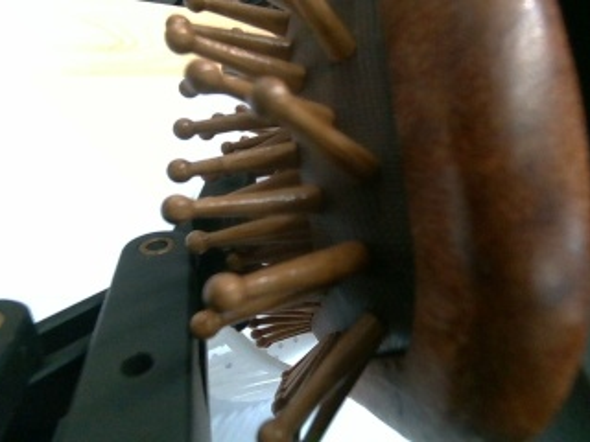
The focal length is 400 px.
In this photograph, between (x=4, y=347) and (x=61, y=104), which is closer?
(x=4, y=347)

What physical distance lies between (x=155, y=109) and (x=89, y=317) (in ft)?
0.715

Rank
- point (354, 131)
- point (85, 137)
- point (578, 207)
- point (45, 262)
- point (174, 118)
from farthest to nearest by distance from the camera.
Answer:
point (174, 118) > point (85, 137) > point (45, 262) > point (354, 131) > point (578, 207)

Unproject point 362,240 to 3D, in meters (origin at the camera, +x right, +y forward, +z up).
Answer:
(0.012, 0.069, -0.003)

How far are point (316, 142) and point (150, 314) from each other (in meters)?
0.041

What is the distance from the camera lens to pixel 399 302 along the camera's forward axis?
64 mm

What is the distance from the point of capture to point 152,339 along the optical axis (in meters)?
0.064

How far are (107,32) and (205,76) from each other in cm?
27.3

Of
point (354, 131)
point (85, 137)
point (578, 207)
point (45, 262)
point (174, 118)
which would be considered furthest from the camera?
point (174, 118)

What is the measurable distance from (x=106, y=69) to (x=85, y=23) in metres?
0.046

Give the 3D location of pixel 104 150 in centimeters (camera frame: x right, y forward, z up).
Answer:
(-11.0, 23.2, 4.1)

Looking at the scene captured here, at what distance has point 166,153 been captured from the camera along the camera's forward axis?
256 millimetres

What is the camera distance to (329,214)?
0.077 meters

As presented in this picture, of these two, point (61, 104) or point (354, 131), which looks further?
point (61, 104)

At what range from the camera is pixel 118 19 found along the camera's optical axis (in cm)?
30.5

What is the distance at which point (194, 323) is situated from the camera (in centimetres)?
6.6

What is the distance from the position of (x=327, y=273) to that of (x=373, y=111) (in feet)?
0.091

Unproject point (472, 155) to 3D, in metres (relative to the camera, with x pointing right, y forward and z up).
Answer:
(0.021, 0.047, 0.008)

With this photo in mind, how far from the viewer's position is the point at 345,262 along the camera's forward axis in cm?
6.9

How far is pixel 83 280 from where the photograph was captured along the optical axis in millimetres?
192

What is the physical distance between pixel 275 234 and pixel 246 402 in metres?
0.149

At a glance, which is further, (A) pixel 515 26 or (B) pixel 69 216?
(B) pixel 69 216

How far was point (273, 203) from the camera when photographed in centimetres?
8.0
